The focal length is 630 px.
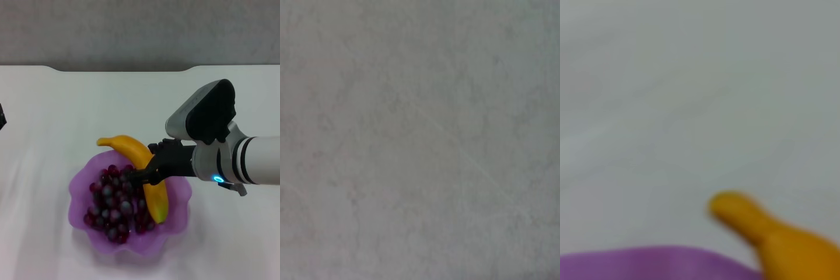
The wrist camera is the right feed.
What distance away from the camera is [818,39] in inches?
21.59

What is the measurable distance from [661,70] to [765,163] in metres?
0.13

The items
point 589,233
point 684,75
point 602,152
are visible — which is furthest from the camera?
point 684,75

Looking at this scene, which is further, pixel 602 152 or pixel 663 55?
pixel 663 55

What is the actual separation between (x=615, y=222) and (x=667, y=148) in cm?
7.5

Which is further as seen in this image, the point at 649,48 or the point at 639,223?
the point at 649,48

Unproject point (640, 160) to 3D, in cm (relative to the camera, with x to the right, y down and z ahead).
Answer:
(-4.0, 1.4, 43.0)

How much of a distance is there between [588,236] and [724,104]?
155 mm

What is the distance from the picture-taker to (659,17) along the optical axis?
0.57 m

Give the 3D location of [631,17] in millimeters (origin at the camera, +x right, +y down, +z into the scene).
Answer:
(-62, -112, 567)

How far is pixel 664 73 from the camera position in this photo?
0.51 metres

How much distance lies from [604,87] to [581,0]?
136mm

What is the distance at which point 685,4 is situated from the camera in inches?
23.13

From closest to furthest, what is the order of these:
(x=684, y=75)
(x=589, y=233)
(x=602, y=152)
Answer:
(x=589, y=233) < (x=602, y=152) < (x=684, y=75)

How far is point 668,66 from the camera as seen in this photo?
512 mm

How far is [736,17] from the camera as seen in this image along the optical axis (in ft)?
1.88

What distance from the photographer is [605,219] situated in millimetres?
387

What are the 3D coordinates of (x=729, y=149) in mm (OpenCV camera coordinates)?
(20, 7, 438)

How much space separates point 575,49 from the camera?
0.52m

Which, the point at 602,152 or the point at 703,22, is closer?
the point at 602,152

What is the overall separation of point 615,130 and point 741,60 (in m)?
0.13

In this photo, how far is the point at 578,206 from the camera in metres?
0.39

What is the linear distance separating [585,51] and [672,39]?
0.08m
